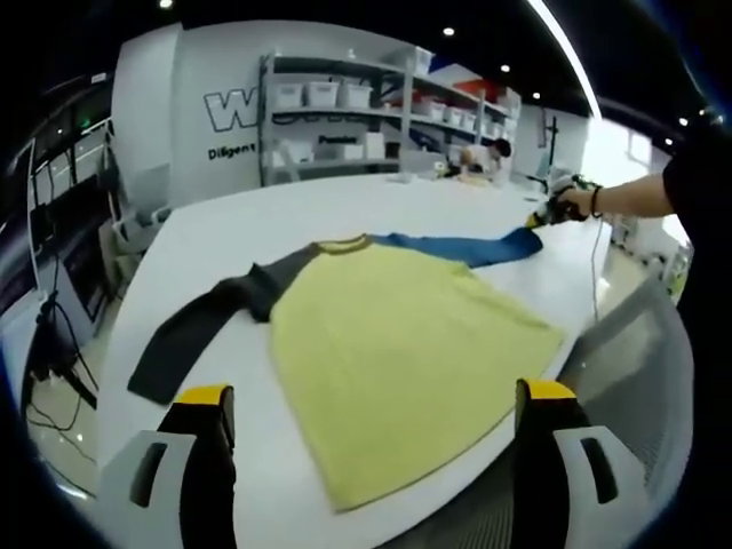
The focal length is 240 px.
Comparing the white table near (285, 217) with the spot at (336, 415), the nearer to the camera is the spot at (336, 415).
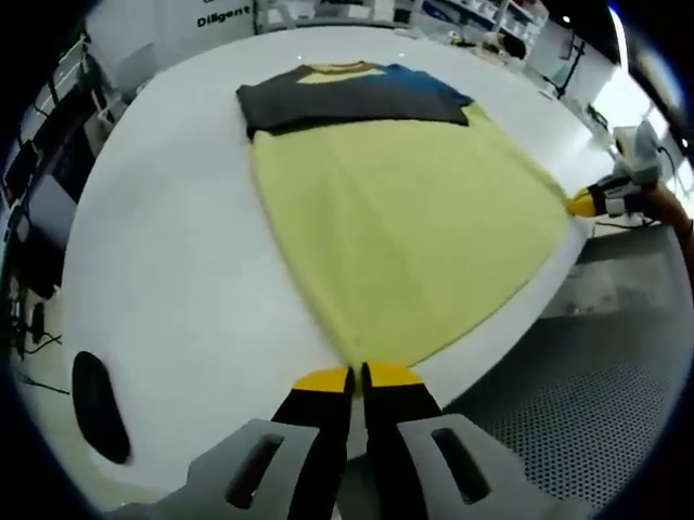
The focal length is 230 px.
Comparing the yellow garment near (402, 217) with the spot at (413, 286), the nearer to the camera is the spot at (413, 286).
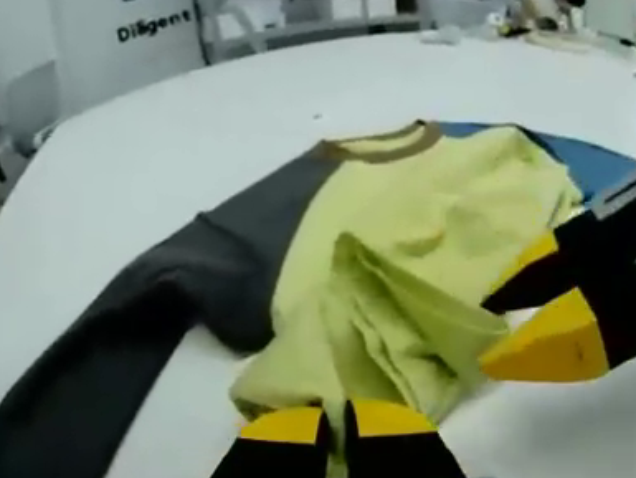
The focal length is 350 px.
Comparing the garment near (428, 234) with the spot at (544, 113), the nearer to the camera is the garment near (428, 234).
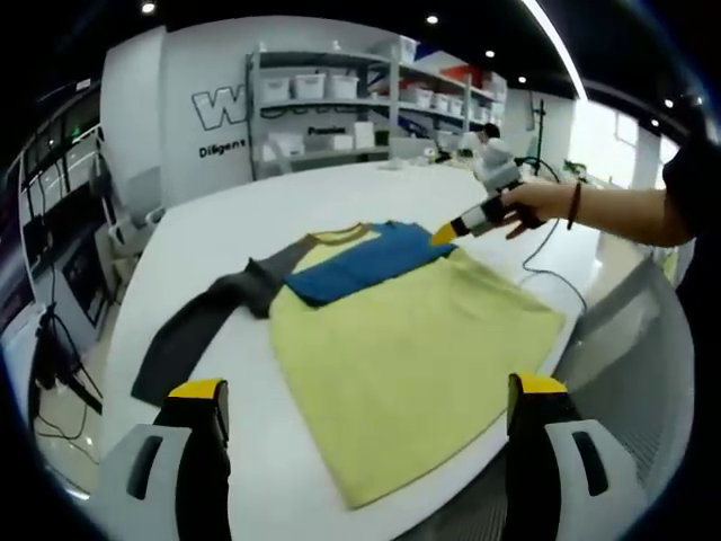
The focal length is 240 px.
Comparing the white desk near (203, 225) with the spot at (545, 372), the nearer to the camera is the spot at (545, 372).
